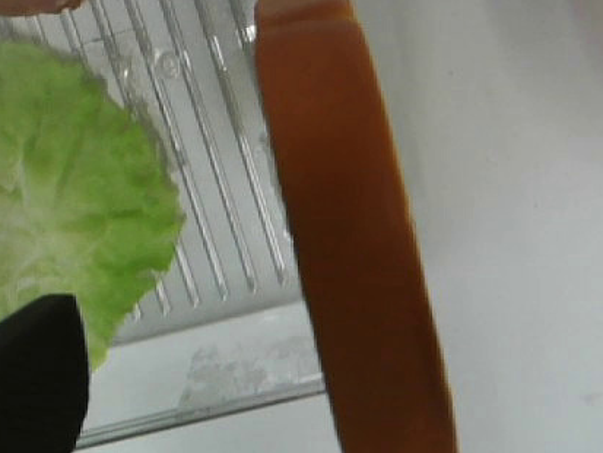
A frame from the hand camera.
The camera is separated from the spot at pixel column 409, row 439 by 5.0 inches.
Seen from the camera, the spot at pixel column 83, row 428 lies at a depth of 11.5 inches.
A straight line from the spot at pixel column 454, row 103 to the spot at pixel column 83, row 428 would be 7.3 inches long.
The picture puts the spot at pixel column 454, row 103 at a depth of 9.4 inches.
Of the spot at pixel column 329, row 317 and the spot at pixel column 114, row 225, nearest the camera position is the spot at pixel column 329, row 317.
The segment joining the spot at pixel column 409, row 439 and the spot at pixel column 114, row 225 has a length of 6.2 inches.
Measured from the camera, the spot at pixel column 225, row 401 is 9.0 inches away.
